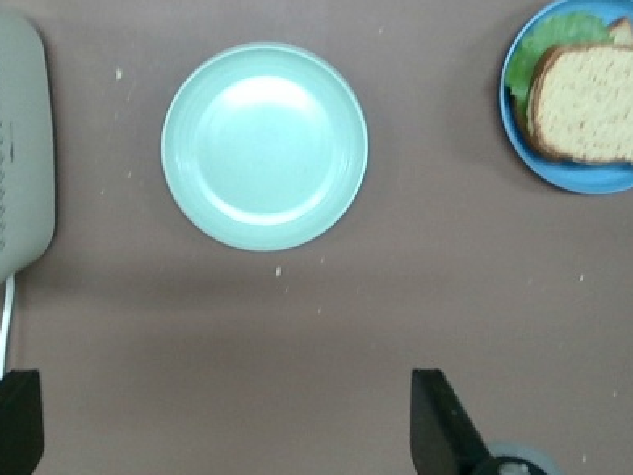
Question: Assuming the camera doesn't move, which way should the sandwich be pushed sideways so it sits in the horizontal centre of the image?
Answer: left

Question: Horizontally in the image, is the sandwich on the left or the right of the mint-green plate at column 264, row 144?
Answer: right

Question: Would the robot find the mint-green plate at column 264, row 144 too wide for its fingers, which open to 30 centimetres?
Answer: no

